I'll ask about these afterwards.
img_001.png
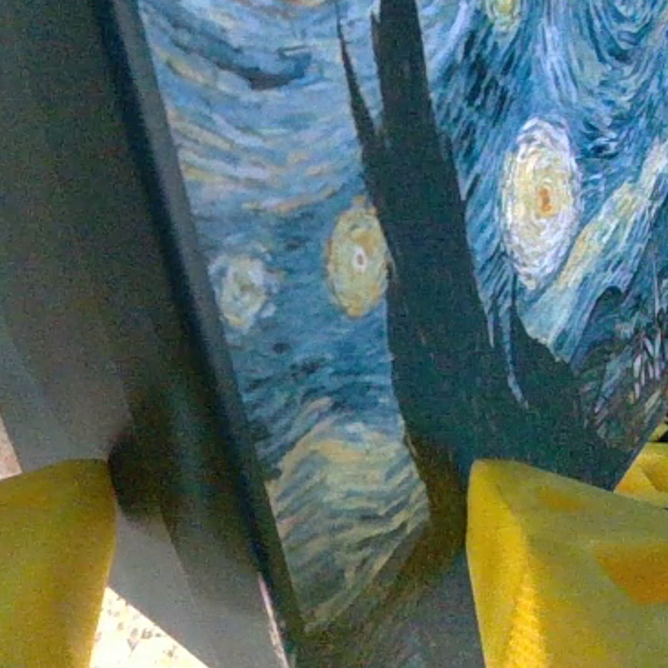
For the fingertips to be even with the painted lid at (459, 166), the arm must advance 1.1 cm.
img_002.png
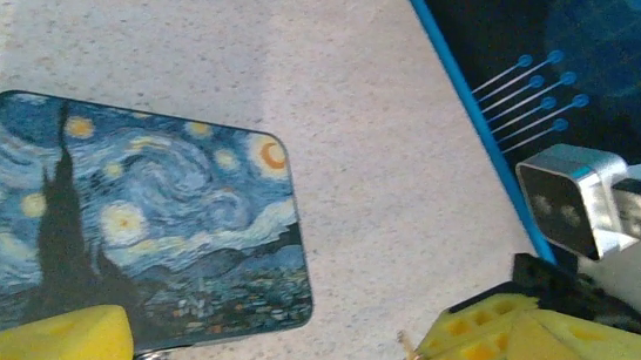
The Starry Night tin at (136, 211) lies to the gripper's left.
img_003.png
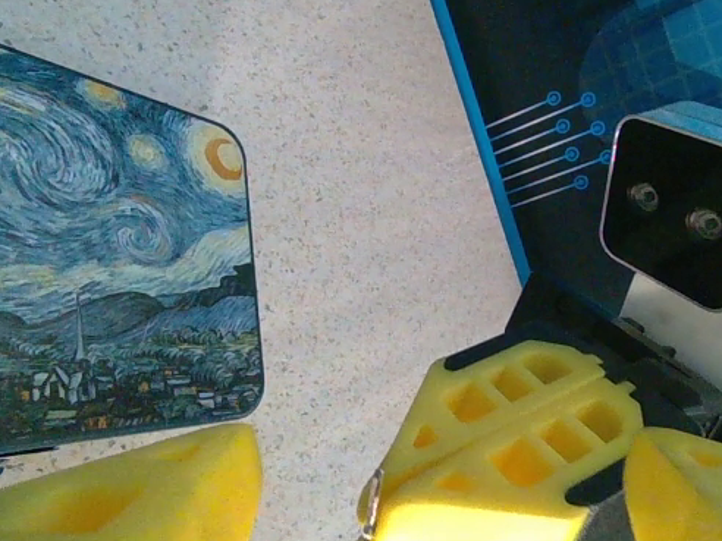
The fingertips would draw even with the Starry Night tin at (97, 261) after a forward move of 9.9 cm.
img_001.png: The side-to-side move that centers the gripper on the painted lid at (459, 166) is 2.0 cm to the right.
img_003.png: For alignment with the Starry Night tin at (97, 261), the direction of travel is left.
